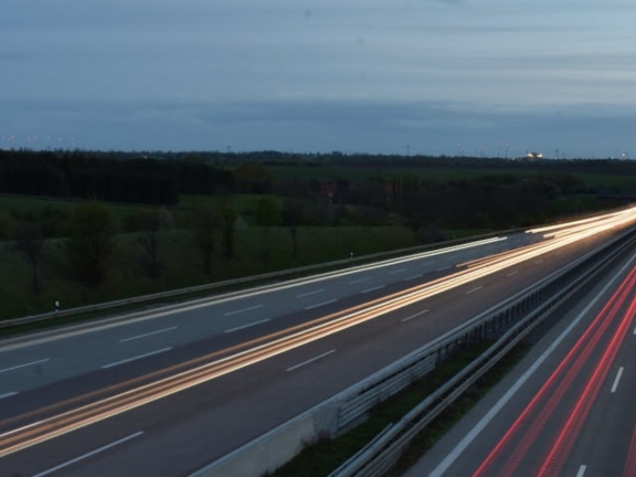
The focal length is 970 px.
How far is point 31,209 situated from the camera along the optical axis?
70.0 metres

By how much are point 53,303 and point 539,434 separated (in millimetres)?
25758

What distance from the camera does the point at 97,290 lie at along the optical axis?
44.1m

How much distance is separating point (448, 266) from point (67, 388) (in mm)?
34689

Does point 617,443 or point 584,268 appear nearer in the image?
point 617,443

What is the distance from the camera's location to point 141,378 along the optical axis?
22628 millimetres

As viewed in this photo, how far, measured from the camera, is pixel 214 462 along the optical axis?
49.9ft

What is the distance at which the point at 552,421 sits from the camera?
1886cm

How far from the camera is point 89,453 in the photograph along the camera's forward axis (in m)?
16.2

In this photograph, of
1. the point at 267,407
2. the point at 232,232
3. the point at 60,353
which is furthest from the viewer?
the point at 232,232

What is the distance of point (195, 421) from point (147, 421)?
34.5 inches

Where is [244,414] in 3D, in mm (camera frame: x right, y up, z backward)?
(-1403, -3431, -19208)

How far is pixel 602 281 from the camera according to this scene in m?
47.1

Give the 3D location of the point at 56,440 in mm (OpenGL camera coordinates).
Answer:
(-4391, -3417, -17115)

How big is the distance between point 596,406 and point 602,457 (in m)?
4.05

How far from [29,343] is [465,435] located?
14.5 meters

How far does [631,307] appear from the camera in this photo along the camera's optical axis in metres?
37.1

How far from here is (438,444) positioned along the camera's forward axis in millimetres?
17244

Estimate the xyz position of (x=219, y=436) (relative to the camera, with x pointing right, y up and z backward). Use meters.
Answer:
(-1.72, -3.50, -17.47)

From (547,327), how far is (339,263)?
23194mm

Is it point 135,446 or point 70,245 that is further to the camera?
point 70,245

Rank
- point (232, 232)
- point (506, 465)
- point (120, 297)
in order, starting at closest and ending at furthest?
1. point (506, 465)
2. point (120, 297)
3. point (232, 232)

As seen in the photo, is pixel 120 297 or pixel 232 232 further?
pixel 232 232
